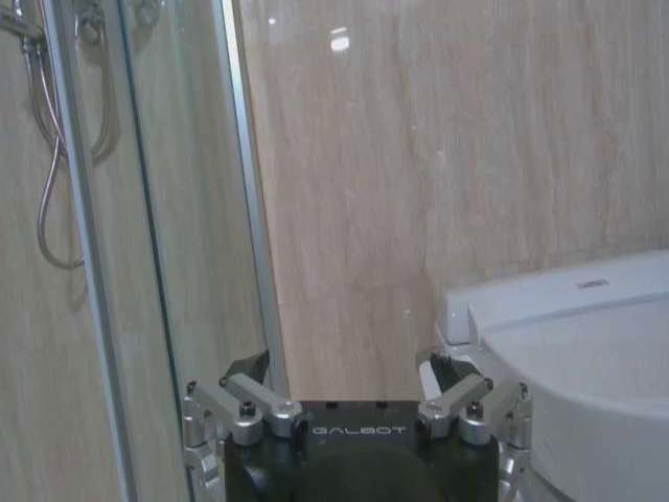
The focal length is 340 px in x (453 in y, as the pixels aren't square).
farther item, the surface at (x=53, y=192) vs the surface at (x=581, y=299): The surface at (x=53, y=192).
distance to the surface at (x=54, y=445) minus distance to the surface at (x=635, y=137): 11.9 cm.
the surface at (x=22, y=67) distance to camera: 78.8 cm.
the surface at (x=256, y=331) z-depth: 76.4 cm.
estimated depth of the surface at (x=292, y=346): 80.9 cm.
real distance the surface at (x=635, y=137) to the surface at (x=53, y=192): 133.9 cm.
